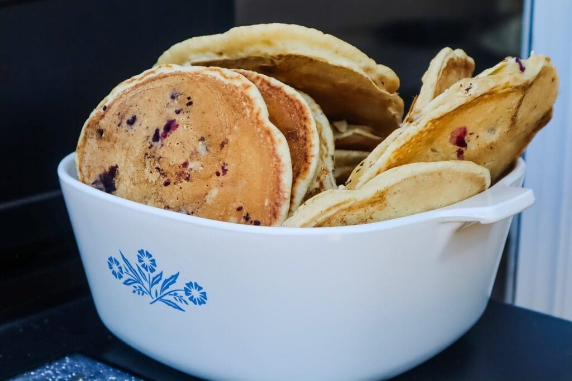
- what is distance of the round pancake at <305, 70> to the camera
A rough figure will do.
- The depth is 53 centimetres.
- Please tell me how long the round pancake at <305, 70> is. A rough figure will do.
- I make the round pancake at <305, 70> about 12 centimetres.
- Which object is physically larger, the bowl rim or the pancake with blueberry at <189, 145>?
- The bowl rim, by longest dimension.
